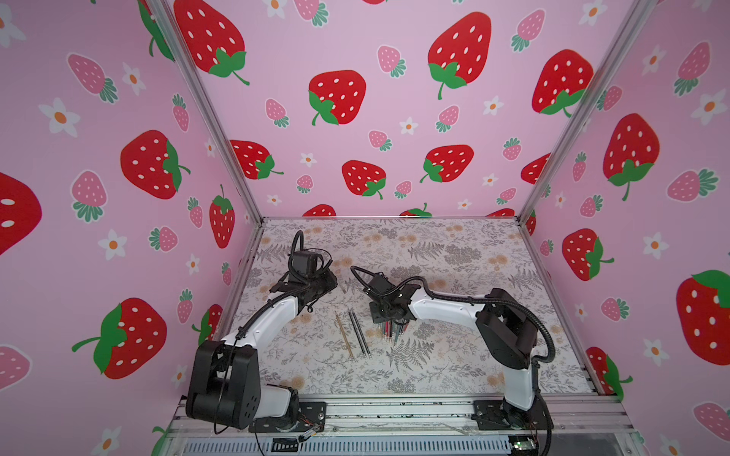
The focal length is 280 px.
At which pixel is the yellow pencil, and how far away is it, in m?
(349, 349), 0.874 m
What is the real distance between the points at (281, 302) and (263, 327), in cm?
8.0
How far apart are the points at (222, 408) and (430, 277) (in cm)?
77.6
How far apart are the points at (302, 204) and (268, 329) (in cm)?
78.5
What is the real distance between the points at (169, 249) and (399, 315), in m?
0.634
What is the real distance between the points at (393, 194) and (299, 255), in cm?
61.5
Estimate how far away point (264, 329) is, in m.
0.502
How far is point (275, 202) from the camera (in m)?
1.214
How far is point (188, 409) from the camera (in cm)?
42.9
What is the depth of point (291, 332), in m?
0.914
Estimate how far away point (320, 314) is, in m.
0.951
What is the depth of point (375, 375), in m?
0.829
